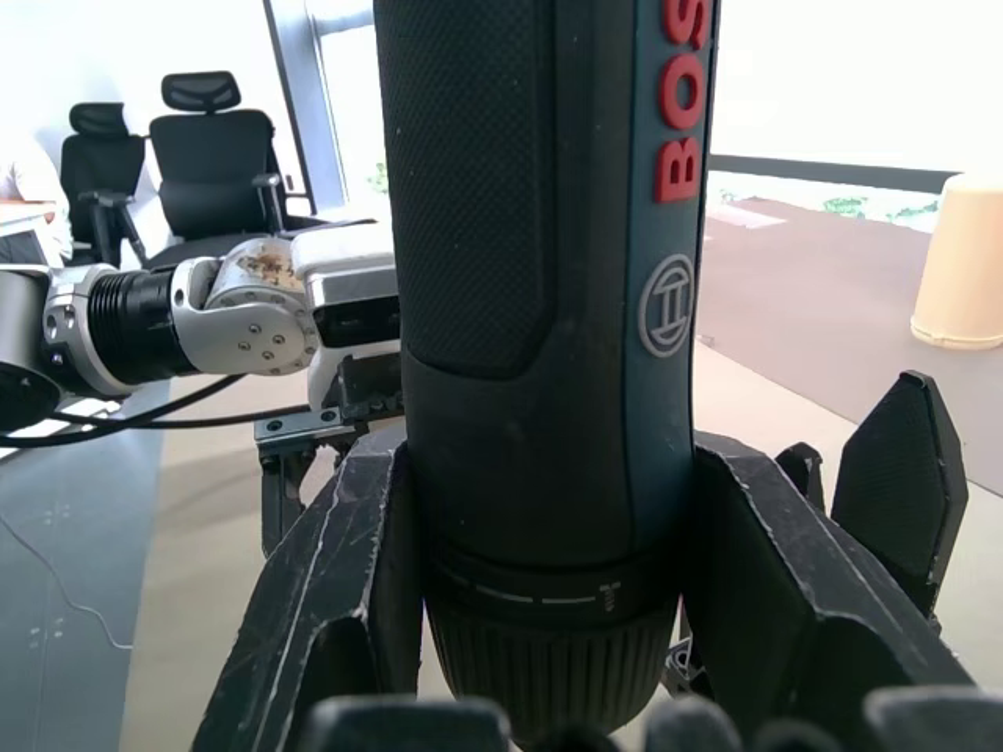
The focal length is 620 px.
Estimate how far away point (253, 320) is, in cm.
28.2
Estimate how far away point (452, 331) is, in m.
0.068
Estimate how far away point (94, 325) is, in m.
0.278
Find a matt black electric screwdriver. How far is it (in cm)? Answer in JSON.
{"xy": [549, 121], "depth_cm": 5.7}
